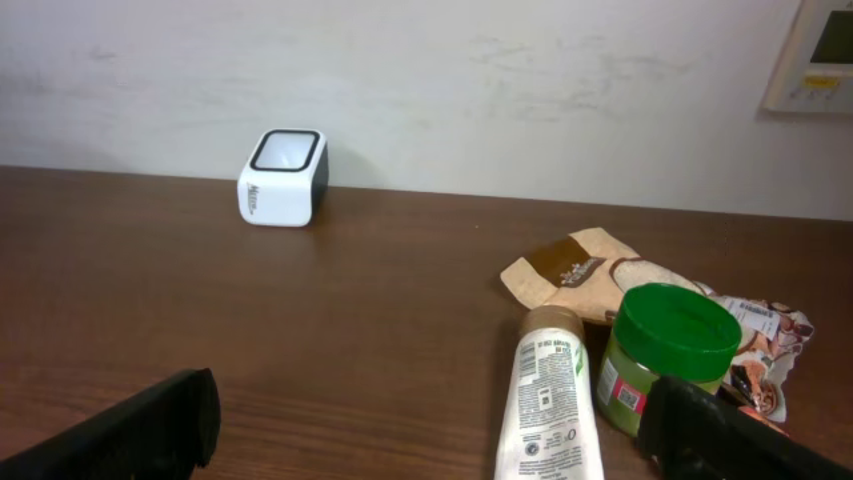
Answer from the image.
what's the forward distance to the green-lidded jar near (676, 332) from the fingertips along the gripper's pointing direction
In the gripper's forward direction, the gap from the tips to the green-lidded jar near (676, 332) measures 0.136 m.
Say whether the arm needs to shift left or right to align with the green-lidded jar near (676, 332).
To grasp the green-lidded jar near (676, 332), the jaws have to slide right.
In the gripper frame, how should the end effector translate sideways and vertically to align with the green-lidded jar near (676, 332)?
To line the gripper up with the green-lidded jar near (676, 332) in its own frame, it should move 0.148 m to the right and 0.084 m down.
